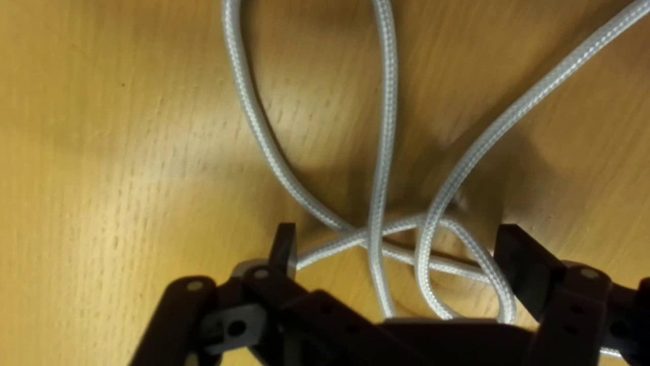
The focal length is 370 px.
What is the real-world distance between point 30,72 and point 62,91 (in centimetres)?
1.5

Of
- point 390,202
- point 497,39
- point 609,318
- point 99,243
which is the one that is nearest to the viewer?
point 609,318

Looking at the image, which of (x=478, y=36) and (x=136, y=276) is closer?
(x=478, y=36)

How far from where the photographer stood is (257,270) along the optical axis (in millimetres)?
115

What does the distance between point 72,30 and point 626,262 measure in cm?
25.1

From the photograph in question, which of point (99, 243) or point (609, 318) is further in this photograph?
point (99, 243)

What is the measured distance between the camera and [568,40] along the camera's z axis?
0.136 m

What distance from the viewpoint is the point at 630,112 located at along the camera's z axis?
14.2 centimetres

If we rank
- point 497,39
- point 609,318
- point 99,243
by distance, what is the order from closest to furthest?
point 609,318 → point 497,39 → point 99,243

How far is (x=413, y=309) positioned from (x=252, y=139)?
11.0 cm

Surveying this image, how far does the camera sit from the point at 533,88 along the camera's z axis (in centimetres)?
14.0

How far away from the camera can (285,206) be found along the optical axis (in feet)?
0.552

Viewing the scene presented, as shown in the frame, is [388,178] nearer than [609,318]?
No

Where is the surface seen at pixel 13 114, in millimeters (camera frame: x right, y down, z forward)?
(-137, -31, 164)

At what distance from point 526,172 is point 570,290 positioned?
0.203ft

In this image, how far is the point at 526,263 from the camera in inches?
5.33

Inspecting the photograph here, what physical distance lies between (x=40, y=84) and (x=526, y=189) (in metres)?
0.209

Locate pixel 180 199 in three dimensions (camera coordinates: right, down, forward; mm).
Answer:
(-68, 7, 172)

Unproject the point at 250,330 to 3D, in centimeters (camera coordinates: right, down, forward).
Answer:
(-2.3, 4.5, 11.5)

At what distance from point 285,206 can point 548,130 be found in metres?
0.112

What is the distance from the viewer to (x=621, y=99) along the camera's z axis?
0.141m

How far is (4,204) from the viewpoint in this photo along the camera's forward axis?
179 millimetres

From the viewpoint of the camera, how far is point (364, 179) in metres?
0.161
